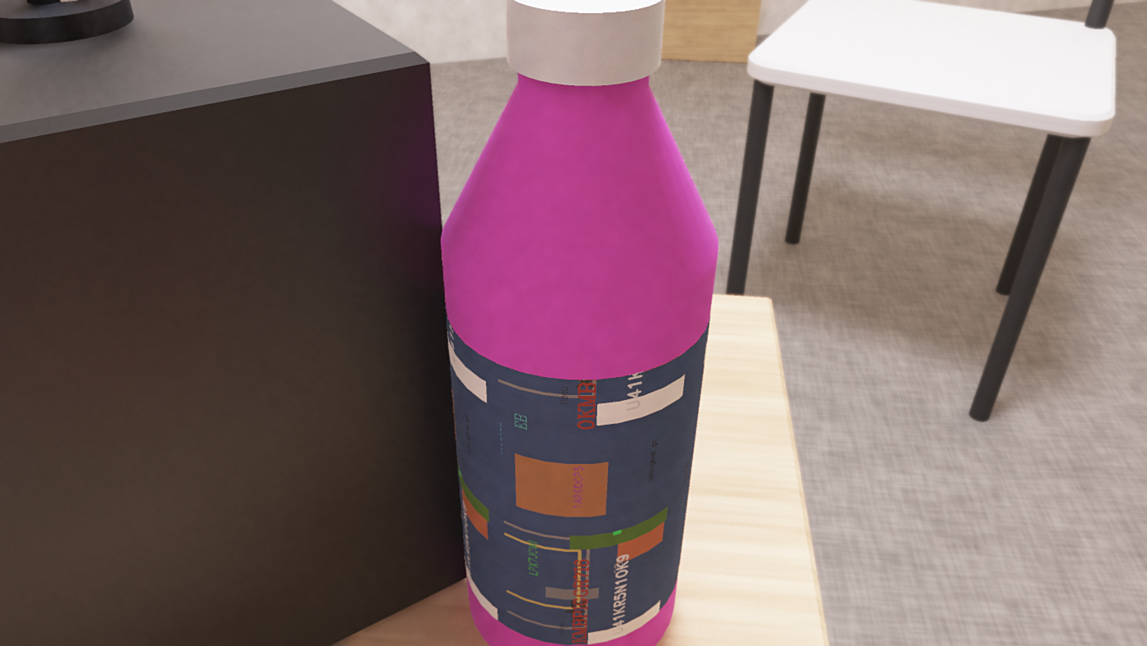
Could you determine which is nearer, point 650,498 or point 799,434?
point 650,498

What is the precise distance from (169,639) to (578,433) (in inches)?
4.38

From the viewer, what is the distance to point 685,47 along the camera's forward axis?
2.559 metres

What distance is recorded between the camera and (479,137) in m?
2.101

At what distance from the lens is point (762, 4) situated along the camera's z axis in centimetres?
275.1

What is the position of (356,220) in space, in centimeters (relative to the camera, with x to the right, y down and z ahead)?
(-4.5, -2.1, 18.5)

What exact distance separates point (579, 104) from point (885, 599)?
0.991 metres

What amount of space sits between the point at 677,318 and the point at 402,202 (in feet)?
0.206

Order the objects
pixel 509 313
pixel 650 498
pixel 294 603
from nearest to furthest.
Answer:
pixel 509 313 → pixel 650 498 → pixel 294 603

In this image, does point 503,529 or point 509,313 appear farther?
point 503,529

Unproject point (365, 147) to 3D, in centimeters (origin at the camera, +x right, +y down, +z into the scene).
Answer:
(-4.1, -3.5, 17.8)

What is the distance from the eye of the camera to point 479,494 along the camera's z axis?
214 mm

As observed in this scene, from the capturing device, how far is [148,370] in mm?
175

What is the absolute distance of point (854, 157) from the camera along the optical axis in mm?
2037

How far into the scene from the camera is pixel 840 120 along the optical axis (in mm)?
2221

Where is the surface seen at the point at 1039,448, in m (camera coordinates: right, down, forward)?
(0.645, 0.173, 1.236)

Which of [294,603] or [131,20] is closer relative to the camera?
[131,20]

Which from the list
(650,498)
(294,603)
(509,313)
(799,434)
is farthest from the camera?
(799,434)

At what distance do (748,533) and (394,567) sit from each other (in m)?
0.111

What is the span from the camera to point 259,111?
162 mm

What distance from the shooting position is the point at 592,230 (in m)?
0.170

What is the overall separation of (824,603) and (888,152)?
134.3 centimetres

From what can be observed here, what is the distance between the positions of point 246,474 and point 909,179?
195.7 centimetres
